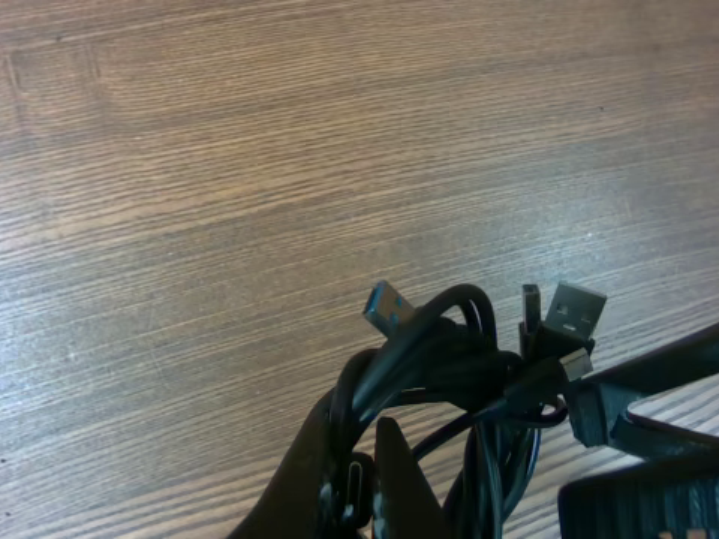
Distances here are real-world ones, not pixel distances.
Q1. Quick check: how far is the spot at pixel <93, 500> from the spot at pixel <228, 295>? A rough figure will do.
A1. 11 centimeters

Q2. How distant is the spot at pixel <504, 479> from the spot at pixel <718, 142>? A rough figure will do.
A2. 32 centimeters

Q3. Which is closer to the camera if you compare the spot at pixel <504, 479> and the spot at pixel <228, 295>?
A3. the spot at pixel <504, 479>

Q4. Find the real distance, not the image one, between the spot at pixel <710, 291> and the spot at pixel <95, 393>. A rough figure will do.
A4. 37 centimeters

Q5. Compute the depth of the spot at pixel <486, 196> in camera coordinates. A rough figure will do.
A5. 28 centimeters

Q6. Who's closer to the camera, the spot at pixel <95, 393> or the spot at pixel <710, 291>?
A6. the spot at pixel <95, 393>

